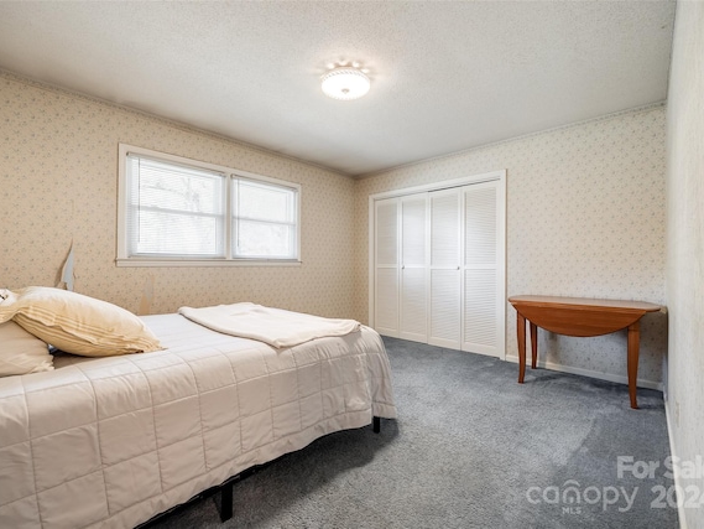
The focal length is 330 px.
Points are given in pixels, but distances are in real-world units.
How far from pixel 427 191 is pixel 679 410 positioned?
129 inches

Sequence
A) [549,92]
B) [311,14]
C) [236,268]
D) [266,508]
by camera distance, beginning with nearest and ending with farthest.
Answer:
1. [266,508]
2. [311,14]
3. [549,92]
4. [236,268]

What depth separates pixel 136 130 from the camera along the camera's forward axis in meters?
2.98

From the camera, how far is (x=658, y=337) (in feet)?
9.16

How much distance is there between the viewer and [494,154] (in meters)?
3.73

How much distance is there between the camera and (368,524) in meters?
1.32

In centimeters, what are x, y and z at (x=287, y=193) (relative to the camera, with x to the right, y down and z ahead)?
(-84, -92, 427)

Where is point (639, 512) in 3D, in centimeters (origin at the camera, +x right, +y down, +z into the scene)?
(123, 106, 141)

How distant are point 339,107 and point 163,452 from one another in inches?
109

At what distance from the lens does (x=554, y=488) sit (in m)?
1.55

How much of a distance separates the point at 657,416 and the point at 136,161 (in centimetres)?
460

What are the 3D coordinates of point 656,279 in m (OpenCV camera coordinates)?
(2.59, 0.12, 2.81)

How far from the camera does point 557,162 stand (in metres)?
3.31

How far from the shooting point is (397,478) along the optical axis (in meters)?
1.61

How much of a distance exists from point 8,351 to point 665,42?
3693mm

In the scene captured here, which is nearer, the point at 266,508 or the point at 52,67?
the point at 266,508

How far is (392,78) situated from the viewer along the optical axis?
2455 millimetres

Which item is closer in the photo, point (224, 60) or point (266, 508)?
point (266, 508)

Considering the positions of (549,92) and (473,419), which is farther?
(549,92)

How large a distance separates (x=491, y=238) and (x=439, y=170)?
3.65 feet

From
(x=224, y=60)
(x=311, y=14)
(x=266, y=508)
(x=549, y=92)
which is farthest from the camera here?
(x=549, y=92)

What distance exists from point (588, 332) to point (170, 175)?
3.97 metres

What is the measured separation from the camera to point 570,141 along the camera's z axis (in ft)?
10.6
